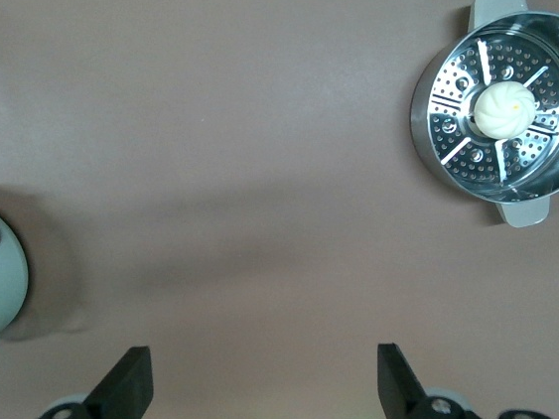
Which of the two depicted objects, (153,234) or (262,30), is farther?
(153,234)

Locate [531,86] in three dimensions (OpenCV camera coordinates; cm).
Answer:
(35.8, -17.4, 53.0)

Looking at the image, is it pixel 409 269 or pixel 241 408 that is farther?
pixel 241 408

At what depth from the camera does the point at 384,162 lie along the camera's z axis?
1.848 ft

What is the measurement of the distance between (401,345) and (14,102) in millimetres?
704

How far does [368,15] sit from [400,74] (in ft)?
0.302

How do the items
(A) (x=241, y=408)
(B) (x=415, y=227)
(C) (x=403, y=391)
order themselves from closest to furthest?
1. (C) (x=403, y=391)
2. (B) (x=415, y=227)
3. (A) (x=241, y=408)

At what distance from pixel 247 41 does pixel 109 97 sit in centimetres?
21.7

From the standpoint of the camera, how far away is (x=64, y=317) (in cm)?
64.0

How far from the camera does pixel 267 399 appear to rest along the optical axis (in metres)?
0.653

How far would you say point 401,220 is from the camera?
1.903ft

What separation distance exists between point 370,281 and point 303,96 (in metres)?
0.301

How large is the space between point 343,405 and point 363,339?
0.129 metres

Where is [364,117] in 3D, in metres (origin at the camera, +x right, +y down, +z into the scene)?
(0.124, -0.133, 0.552)

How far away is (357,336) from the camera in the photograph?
621mm

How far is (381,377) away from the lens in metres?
0.141

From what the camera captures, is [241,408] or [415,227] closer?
[415,227]

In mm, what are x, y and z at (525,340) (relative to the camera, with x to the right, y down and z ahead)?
(402, 213, 609)

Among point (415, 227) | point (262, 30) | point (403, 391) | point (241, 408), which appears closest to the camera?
point (403, 391)

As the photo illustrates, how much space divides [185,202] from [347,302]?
0.980ft

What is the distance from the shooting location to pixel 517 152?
551 mm

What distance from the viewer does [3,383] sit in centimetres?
67.0

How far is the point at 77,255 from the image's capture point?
61.7cm
